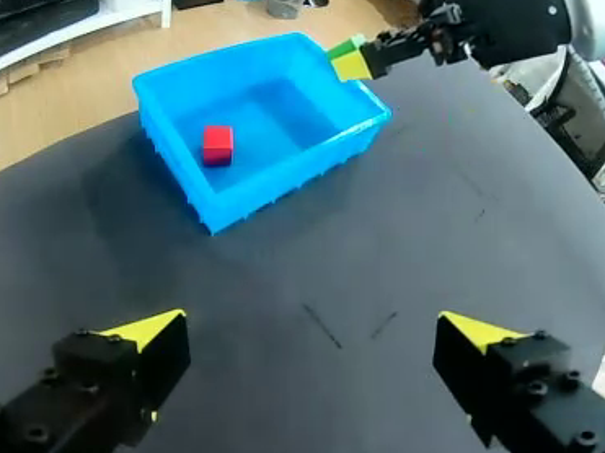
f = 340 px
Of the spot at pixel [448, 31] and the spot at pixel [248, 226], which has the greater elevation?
the spot at pixel [448, 31]
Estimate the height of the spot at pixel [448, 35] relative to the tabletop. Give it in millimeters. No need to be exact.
approx. 214 millimeters
